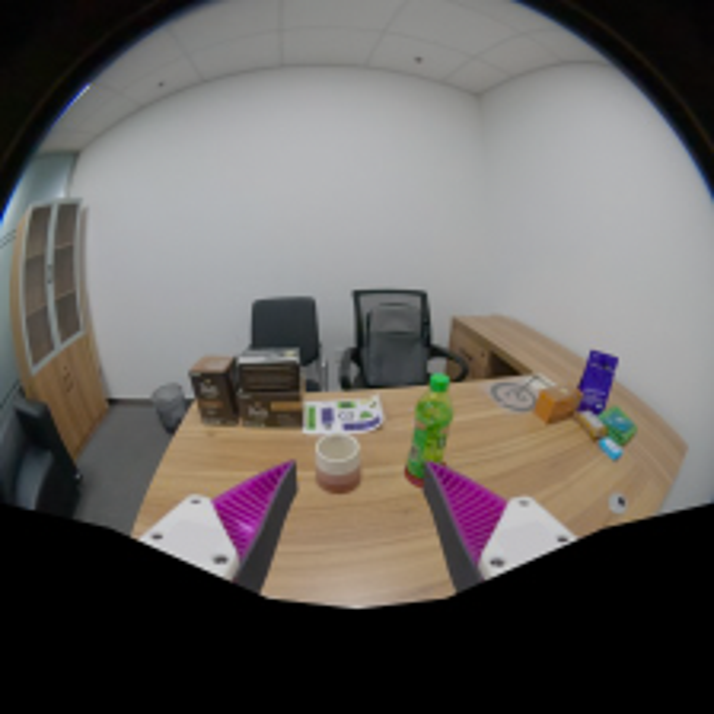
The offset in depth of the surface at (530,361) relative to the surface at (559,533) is 0.89 meters.
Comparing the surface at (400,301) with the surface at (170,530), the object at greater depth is the surface at (400,301).
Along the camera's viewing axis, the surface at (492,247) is 1.70 meters out.
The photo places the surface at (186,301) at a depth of 1.60 meters.
